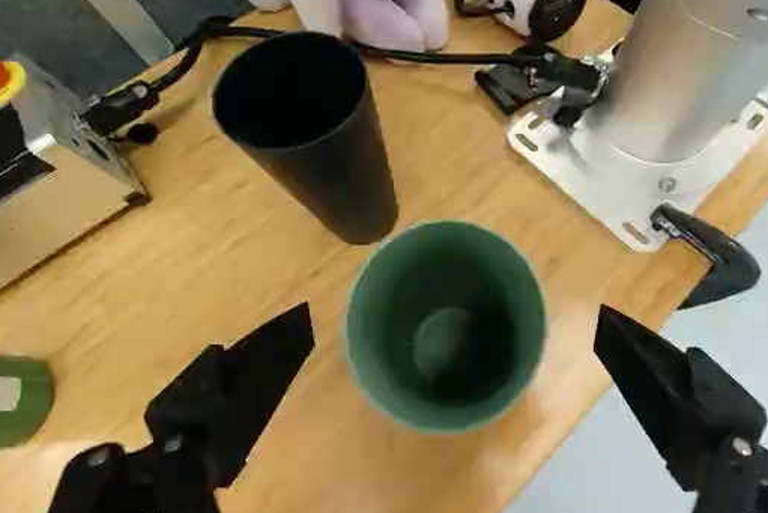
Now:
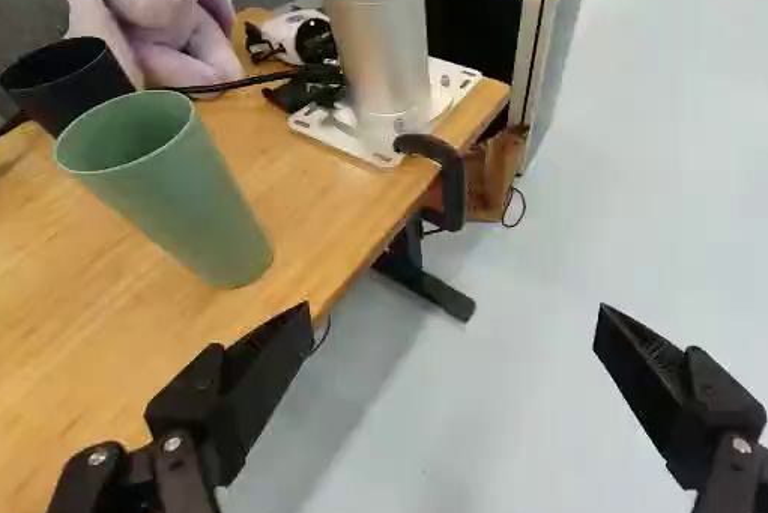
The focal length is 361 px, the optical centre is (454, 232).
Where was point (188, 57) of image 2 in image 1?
[393, 6]
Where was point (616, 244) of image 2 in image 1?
[763, 276]
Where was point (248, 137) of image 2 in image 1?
[455, 144]
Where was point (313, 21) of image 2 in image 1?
out of view
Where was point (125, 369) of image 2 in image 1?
[330, 467]
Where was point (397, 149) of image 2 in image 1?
[656, 224]
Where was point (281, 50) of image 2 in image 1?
[507, 10]
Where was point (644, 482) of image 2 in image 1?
out of view
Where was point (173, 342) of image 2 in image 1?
[380, 447]
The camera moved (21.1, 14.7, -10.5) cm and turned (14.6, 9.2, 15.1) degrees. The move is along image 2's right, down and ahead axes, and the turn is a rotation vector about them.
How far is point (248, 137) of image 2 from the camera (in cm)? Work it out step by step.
Same point in image 1: (455, 144)
Lens distortion: small
Corrected for the turn = (455, 144) rotated by (-14.6, -9.2, -15.1) degrees = (387, 247)
Parallax in x = 387 - 248 = 139 px
Pixels from centre = 387 - 454 = -67 px
Depth = (focal length * move right - pixels from centre * move ahead) / parallax = (361 * 21.1 - (-67) * (-10.5)) / 139 = (7617.1 - 703.5) / 139 = 6913.6 / 139 = 49.7 cm
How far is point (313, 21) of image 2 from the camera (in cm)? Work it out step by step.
Same point in image 1: out of view, so can't triangulate
Depth ~ 56.1 cm
